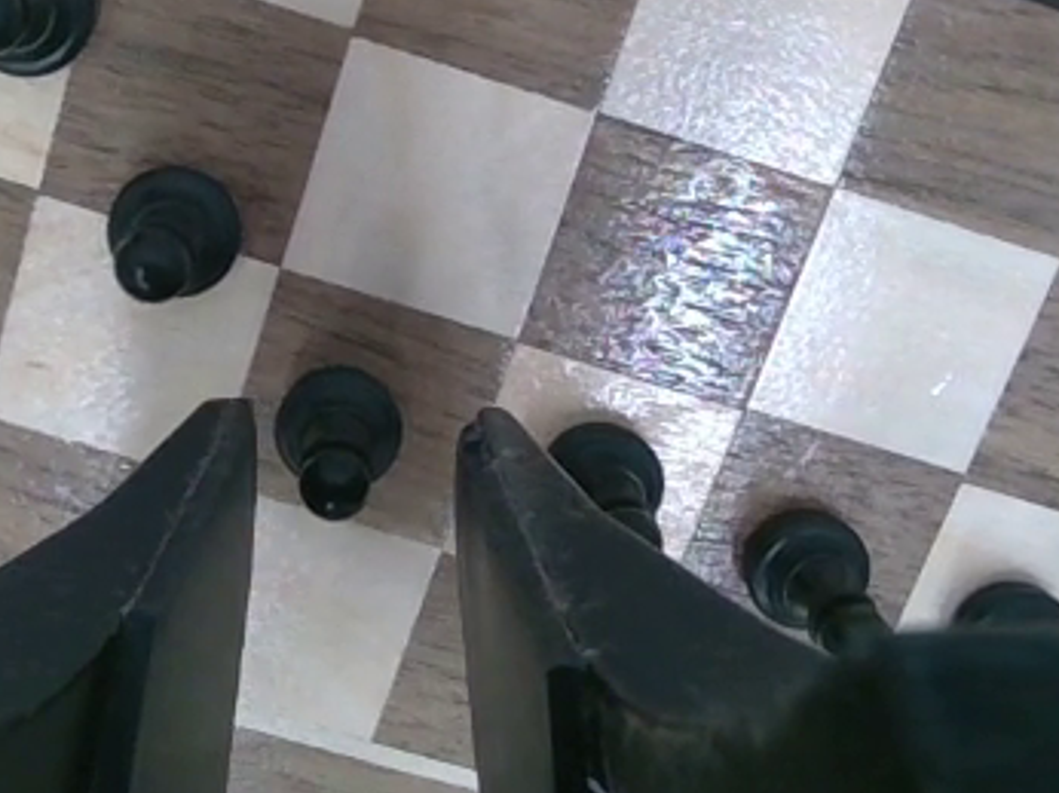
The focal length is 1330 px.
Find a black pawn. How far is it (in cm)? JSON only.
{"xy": [338, 414], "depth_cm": 16.0}
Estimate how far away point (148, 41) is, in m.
0.155
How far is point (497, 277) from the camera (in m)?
0.163
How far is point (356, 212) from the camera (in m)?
0.161
